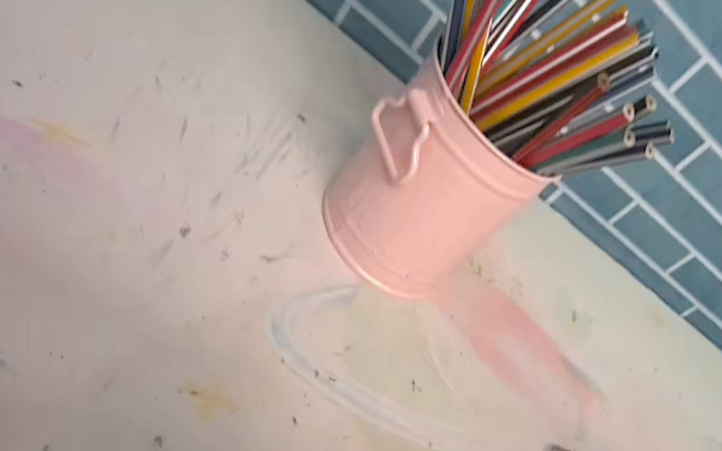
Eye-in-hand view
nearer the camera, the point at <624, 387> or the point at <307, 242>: The point at <307, 242>
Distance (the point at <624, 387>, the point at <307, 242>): 28.8 cm
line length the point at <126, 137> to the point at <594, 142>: 23.1 cm
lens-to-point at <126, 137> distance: 34.4 cm
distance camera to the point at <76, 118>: 33.5 cm
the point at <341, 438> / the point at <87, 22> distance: 25.0 cm
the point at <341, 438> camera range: 29.9 cm
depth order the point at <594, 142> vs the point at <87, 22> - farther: The point at <87, 22>
